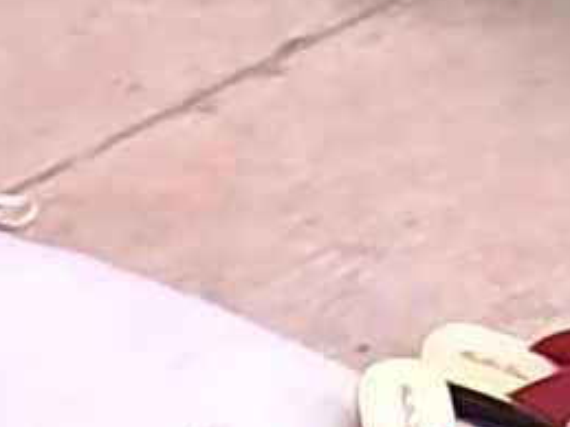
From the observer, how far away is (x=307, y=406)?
3.409 feet

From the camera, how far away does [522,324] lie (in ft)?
3.674

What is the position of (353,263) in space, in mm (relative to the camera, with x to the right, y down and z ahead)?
(56, 41, 1167)

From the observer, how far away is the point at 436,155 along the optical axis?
4.254ft

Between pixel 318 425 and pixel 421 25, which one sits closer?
pixel 318 425

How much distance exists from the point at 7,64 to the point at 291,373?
21.07 inches

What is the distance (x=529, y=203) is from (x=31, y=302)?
0.425 metres

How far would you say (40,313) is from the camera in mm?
1127

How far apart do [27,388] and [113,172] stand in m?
0.292

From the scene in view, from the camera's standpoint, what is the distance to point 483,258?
3.844ft

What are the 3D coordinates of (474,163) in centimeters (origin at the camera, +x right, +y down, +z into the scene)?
(17.2, -4.5, 127.6)

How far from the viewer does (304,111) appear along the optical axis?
4.563 feet

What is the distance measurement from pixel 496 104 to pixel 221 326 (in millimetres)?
387

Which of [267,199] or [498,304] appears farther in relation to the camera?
[267,199]

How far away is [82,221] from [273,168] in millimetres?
178

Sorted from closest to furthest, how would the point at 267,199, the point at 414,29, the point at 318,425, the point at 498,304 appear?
the point at 318,425, the point at 498,304, the point at 267,199, the point at 414,29

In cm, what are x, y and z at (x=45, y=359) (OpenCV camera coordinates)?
(-17.7, 10.9, 108.0)

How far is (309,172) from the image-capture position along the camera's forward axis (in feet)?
4.208

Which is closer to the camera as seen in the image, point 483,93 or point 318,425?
point 318,425

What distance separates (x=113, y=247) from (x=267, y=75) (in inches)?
11.31

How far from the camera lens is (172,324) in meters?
1.110

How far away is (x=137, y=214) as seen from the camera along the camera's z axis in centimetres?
126.6

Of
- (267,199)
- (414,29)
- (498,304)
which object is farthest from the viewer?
(414,29)
